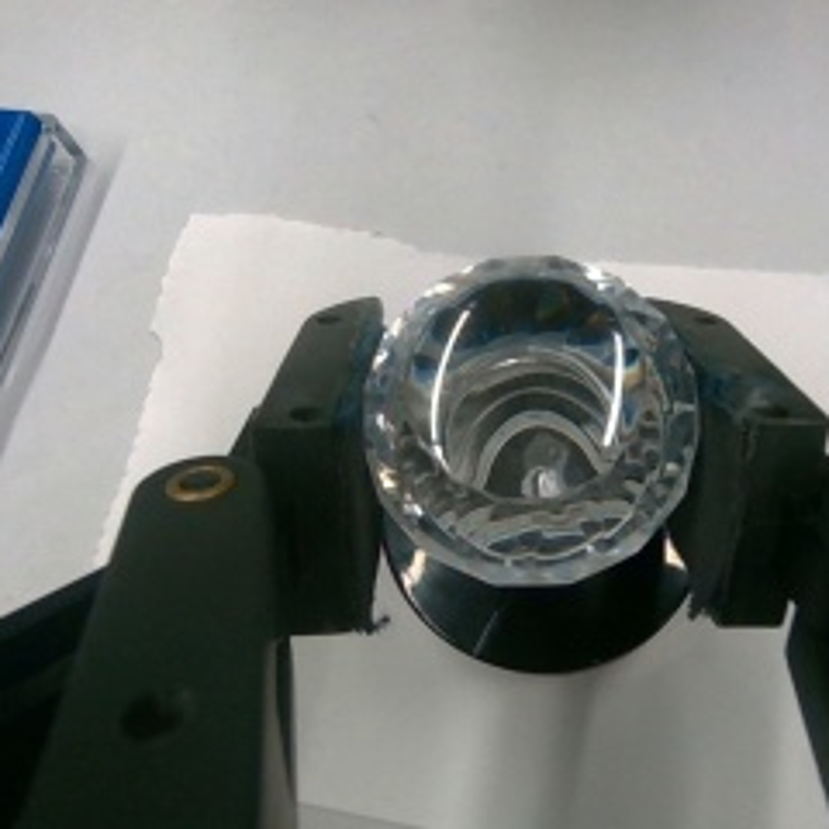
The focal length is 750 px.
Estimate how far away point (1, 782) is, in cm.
6.3
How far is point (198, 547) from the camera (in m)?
0.07
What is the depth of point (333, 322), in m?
0.11
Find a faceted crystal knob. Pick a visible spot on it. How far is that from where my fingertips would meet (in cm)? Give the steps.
Where the fingertips would meet: at (507, 382), depth ≈ 10.8 cm
Faceted crystal knob: at (530, 388), depth ≈ 9.5 cm
Forward = object depth − fingertip depth = 9.5 − 10.8 = -1.3 cm
Right of the fingertips ≈ 0.2 cm
Down from the fingertips ≈ 0.1 cm
Distance = √(forward² + right² + down²) = √((-1.3)² + 0.2² + 0.1²) = 1.3 cm
